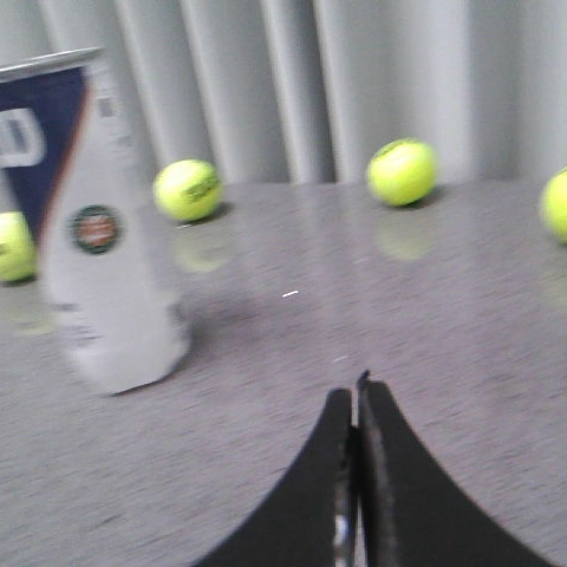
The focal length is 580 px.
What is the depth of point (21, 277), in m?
0.583
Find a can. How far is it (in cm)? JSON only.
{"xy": [51, 121], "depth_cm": 29.9}
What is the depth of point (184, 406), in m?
0.365
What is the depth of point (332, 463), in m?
0.084
